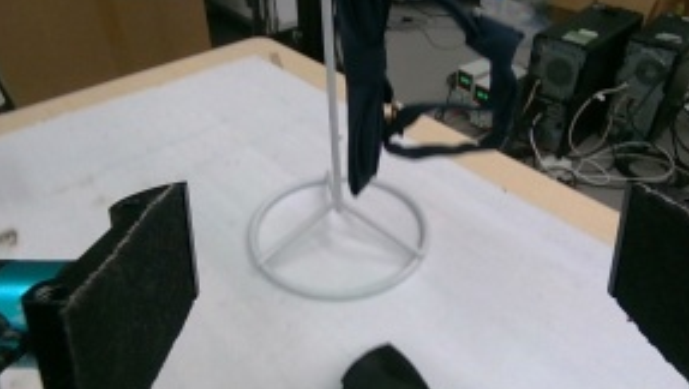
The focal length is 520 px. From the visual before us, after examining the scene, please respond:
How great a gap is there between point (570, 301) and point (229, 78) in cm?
45.6

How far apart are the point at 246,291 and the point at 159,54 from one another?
1871 mm

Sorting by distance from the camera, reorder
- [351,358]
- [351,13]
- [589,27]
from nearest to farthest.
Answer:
[351,13] → [351,358] → [589,27]

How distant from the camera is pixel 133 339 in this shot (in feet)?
0.252

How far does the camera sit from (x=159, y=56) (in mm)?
2008

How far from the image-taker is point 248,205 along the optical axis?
1.417ft

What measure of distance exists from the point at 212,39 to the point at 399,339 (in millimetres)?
2234

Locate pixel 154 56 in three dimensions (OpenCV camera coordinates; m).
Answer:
(-0.727, -0.530, 1.996)

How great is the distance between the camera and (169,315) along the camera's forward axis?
89 mm

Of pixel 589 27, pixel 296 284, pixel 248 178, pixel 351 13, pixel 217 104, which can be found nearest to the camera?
pixel 351 13

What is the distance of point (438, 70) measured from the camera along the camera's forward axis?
2.186 m

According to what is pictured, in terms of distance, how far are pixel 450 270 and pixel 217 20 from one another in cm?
238.9

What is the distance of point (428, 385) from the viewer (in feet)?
0.940

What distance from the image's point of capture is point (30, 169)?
48.2 centimetres

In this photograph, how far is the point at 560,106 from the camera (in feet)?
5.054

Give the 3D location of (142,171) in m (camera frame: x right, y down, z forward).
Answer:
(-0.183, -0.021, 0.475)

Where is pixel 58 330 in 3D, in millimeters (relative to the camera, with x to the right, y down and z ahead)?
(-34, 16, 62)

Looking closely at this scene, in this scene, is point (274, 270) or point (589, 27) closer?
point (274, 270)

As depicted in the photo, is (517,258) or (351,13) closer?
(351,13)

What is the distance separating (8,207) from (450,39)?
2.282 meters

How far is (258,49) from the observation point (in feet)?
2.428

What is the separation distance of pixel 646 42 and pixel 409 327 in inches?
60.07
